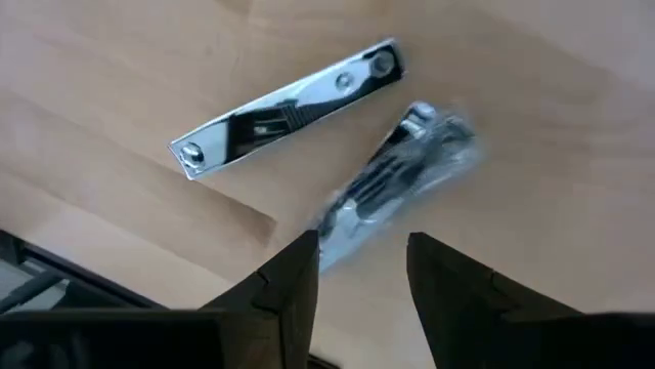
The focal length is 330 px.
[request] Before grasping the bare chrome nail clipper at pixel (289, 107), does the gripper need to go left?
1) No 2) Yes
[reply] 2) Yes
[request] Is the plastic-wrapped nail clipper at pixel (394, 178) located on the left relative to the gripper in this image?
1) Yes 2) No
[reply] 2) No
